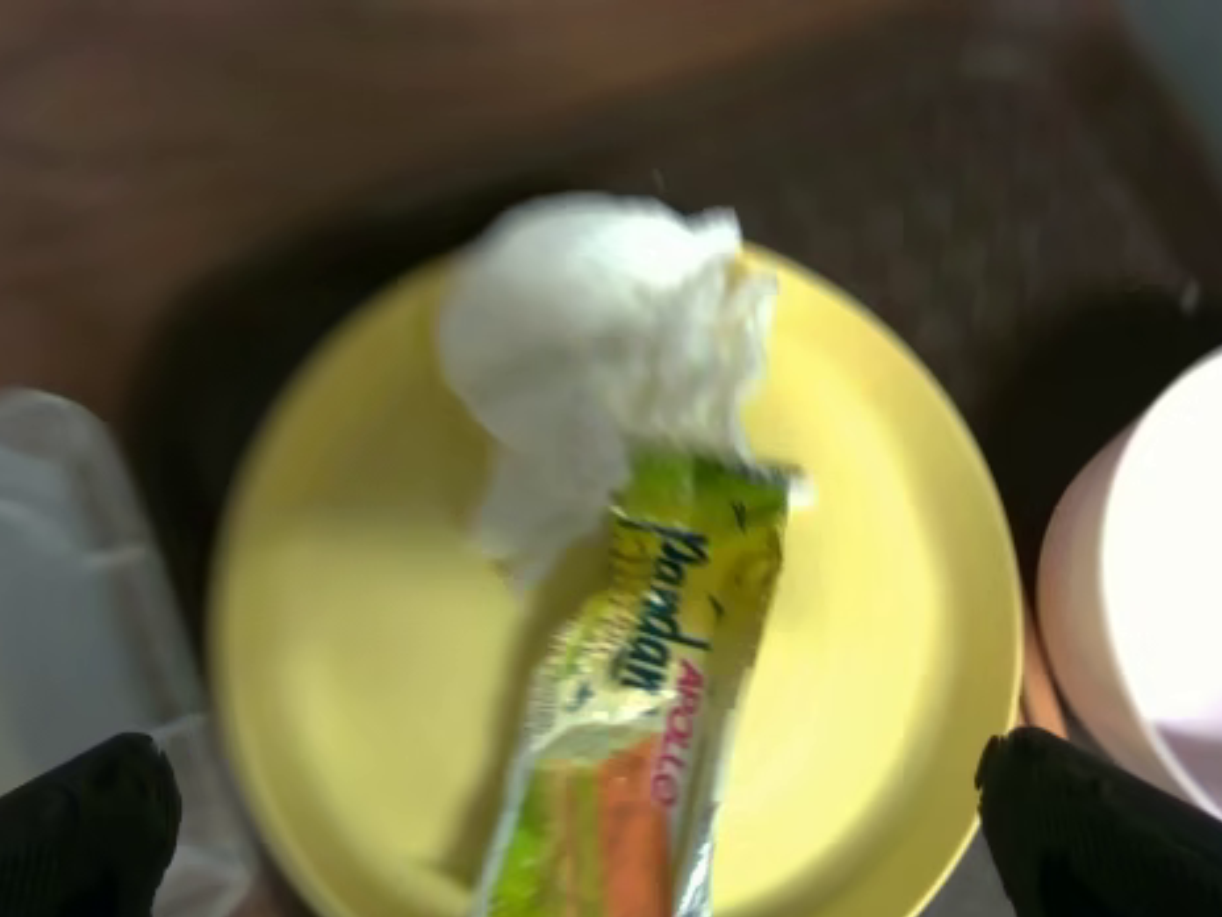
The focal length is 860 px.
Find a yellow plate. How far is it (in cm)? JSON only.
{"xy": [375, 631], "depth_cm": 21.3}
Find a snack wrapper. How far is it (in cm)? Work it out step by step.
Position in the image: (599, 865)
Edge pixels: (530, 690), (727, 728)
Size in the image = √((727 - 530)² + (728 - 690)²) = 201 px
Actual size ≈ 4.7 cm
Distance = focal length · actual size / size in the image = 860 · 4.7 / 201 = 20.1 cm
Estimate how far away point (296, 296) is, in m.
0.233
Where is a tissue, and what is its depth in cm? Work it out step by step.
Position in the image: (604, 320)
Edge pixels: (467, 403), (762, 350)
Size in the image = √((762 - 467)² + (403 - 350)²) = 300 px
Actual size ≈ 7.2 cm
Distance = focal length · actual size / size in the image = 860 · 7.2 / 300 = 20.6 cm
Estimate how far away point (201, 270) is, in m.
0.234
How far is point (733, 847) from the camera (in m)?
0.206
